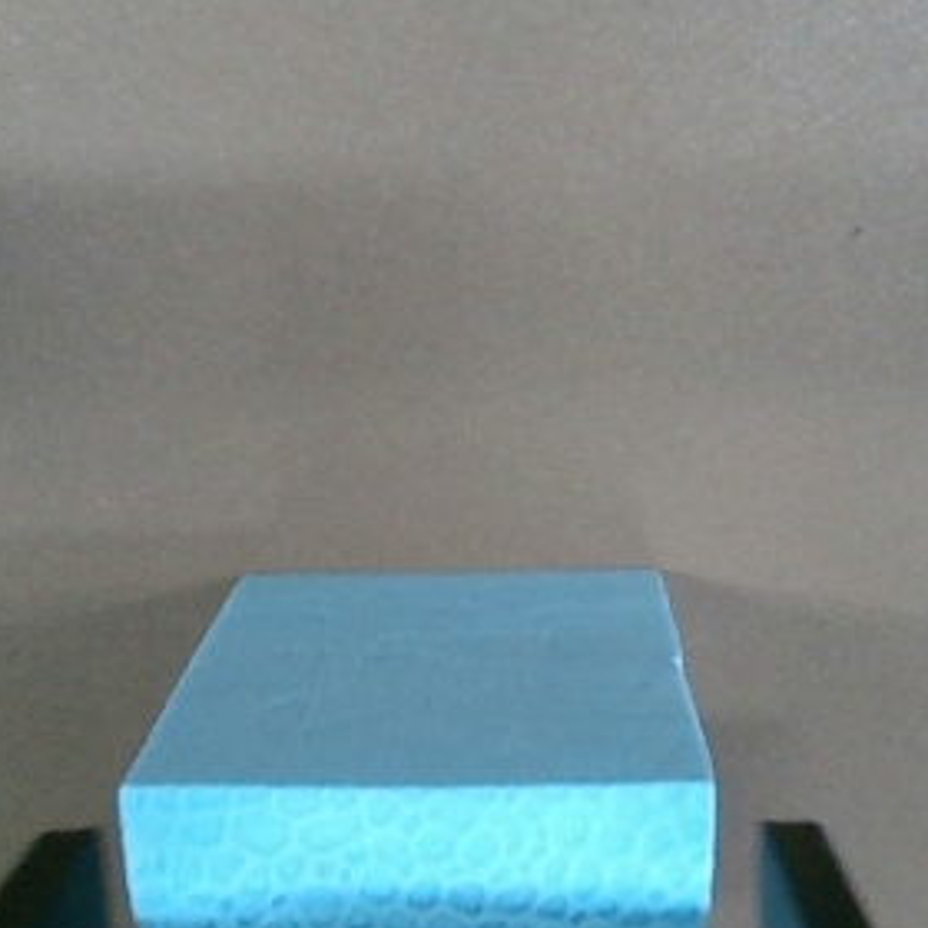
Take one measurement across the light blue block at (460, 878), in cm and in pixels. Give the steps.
Actual size ≈ 5.6 cm
Edge pixels: (130, 878), (710, 878)
Apparent size = 710 - 130 = 580 px
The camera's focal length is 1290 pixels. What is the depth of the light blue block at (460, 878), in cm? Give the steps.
Depth = focal length × actual size / apparent size = 1290 × 5.6 / 580 = 12.5 cm
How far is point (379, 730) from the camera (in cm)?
13.4
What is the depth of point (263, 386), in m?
0.176
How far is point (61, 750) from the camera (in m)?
0.187
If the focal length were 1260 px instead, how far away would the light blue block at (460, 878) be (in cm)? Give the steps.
Depth = focal length × actual size / apparent size = 1260 × 5.6 / 580 = 12.2 cm
